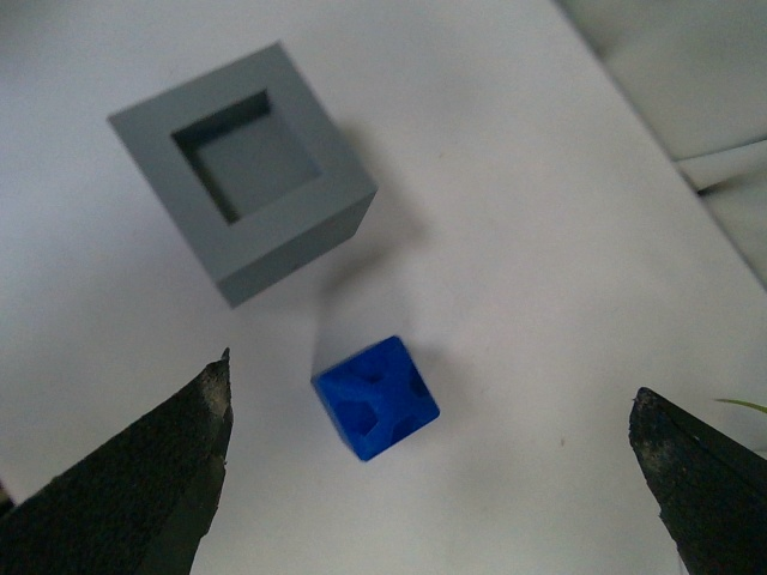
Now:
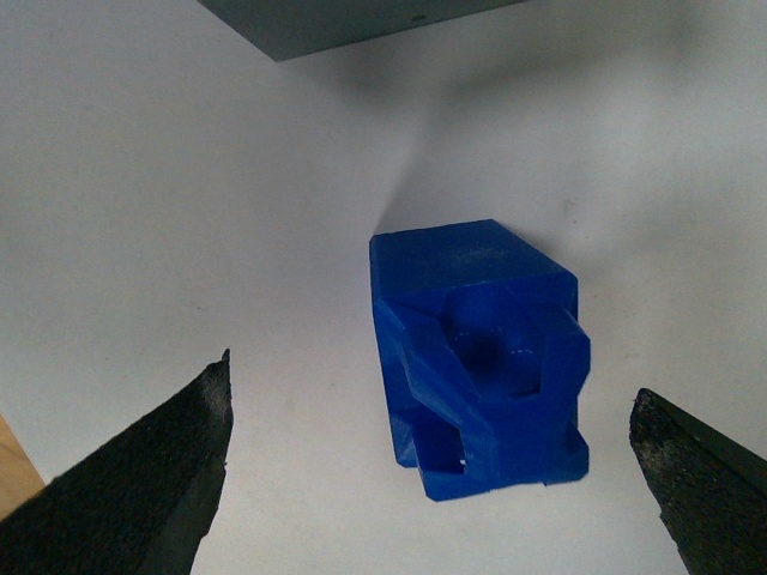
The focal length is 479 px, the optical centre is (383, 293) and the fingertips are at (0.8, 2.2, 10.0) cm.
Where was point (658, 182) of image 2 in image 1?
[445, 293]
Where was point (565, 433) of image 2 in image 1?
[410, 382]
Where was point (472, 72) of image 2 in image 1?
[330, 280]
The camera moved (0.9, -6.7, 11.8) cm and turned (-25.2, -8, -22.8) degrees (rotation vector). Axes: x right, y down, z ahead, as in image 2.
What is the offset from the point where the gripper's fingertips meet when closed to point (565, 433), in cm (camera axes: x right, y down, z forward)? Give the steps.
Same point in image 1: (410, 382)
Lens distortion: small
With the camera's turn undone = (410, 382) rotated by (25.2, 8, 22.8) degrees = (483, 190)
Shift in y = 190 − 433 = -243 px
Pixels from centre = 190 − 293 = -103 px
Depth = (focal length × move down − pixels from centre × move ahead) ÷ shift = (479 × (-6.7) − (-103) × 11.8) ÷ (-243) = (-3209.3 − (-1215.4)) ÷ (-243) = -1993.9 ÷ (-243) = 8.2 cm
Right of the camera = (x − centre x) × depth ÷ focal length = (565 − 383) × 8.2 ÷ 479 = 3.1 cm
Down from the camera = (y − centre y) × depth ÷ focal length = (433 − 293) × 8.2 ÷ 479 = 2.4 cm
From the fingertips = (right, down, depth) − fingertips = (3.1, 2.4, 8.2) − (0.8, 2.2, 10.0) = (2.3, 0.2, -1.8) cm
Between the fingers? maybe
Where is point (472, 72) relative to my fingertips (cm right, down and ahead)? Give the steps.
Same point in image 1: (330, 280)
Lens distortion: small, but the shift is too small to rely on once the turn is undone
Depth by eye ≈ 15.1 cm
Right of the camera = (x − centre x) × depth ÷ focal length = (472 − 383) × 15.1 ÷ 479 = 2.8 cm
Down from the camera = (y − centre y) × depth ÷ focal length = (72 − 293) × 15.1 ÷ 479 = -7.0 cm
From the fingertips = (right, down, depth) − fingertips = (2.8, -7.0, 15.1) − (0.8, 2.2, 10.0) = (2.0, -9.2, 5.1) cm
Between the fingers? no
